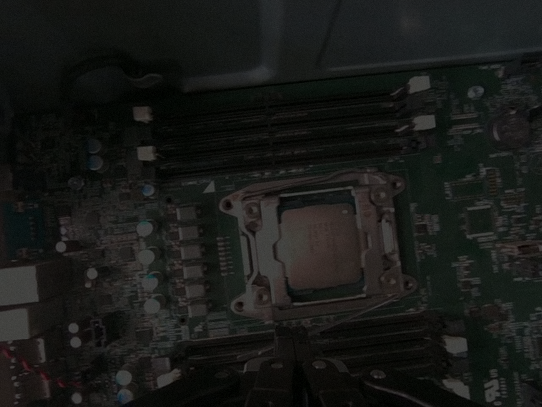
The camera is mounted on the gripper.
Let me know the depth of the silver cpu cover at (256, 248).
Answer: 17.9 centimeters.
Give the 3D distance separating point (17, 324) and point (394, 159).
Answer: 20.6 centimeters.
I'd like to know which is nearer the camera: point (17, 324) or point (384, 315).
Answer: Point (17, 324).
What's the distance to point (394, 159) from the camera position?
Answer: 18.7 centimeters.
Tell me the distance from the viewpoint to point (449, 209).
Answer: 18.7 centimeters.
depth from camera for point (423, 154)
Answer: 18.7 centimeters.
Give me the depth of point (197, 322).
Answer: 18.3 centimeters.
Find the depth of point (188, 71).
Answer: 17.1 centimeters.
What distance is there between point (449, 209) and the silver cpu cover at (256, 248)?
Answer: 11.0 centimeters.
